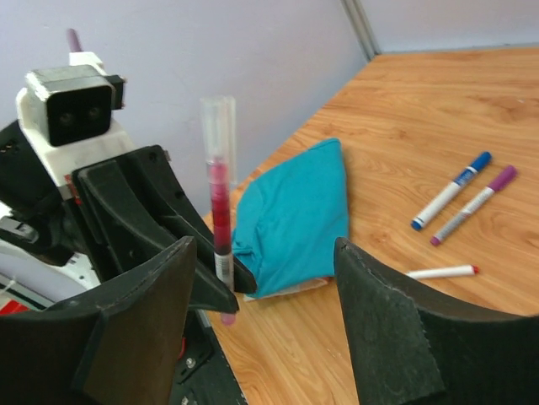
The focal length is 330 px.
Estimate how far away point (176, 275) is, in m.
0.118
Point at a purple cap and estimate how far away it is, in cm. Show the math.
Pixel: (508, 175)
Edge pixels: (493, 189), (514, 168)
Span in the image = sqrt((514 - 493)^2 + (189 - 168)^2) = 30 px
Real span: about 3.7 cm
Depth = focal length * real span / span in the image = 330 * 3.7 / 30 = 40.7 cm
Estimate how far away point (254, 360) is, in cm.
43.6
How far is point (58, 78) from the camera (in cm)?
18.6
